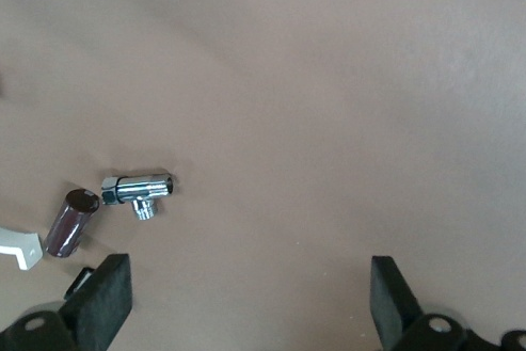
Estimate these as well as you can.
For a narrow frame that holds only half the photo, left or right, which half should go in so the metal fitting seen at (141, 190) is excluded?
Right

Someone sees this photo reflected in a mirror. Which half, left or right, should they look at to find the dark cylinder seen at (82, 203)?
Right

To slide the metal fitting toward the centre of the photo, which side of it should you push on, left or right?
Left

